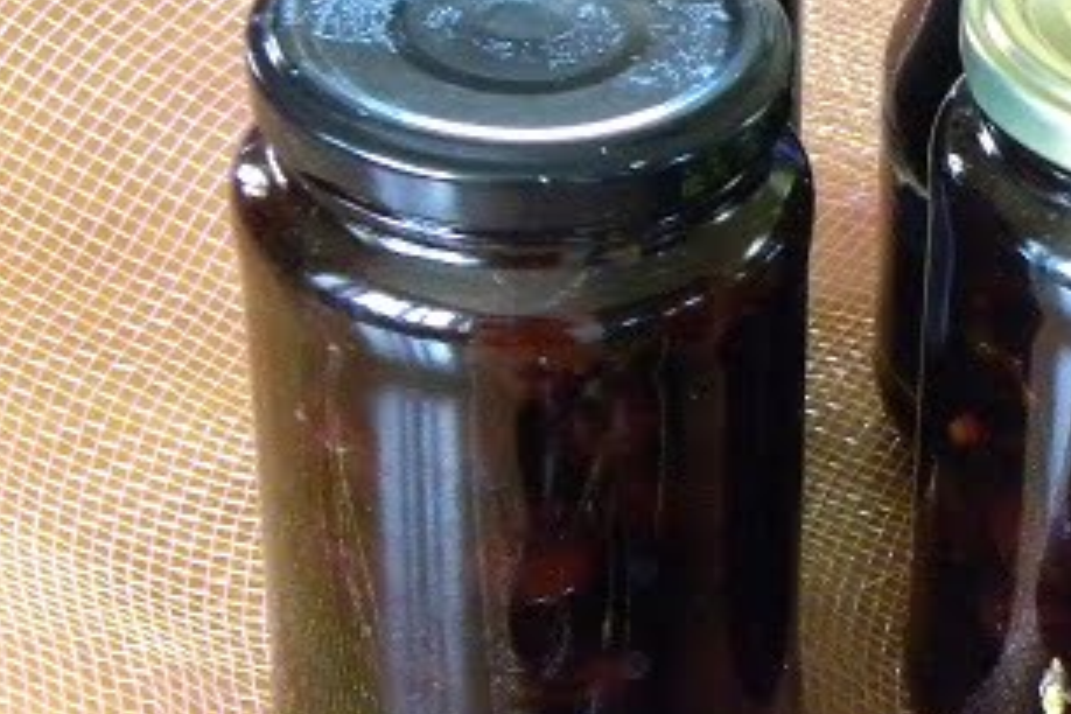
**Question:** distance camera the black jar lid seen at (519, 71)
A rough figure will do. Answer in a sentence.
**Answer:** The black jar lid seen at (519, 71) appears at a camera distance of 59 centimetres.

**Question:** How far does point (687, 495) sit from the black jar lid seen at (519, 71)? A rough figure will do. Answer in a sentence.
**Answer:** In the real scene, the black jar lid seen at (519, 71) and point (687, 495) are separated by 6 centimetres, point to point.

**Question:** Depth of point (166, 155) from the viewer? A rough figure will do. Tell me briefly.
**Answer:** In camera coordinates, point (166, 155) has a depth of 77 centimetres.

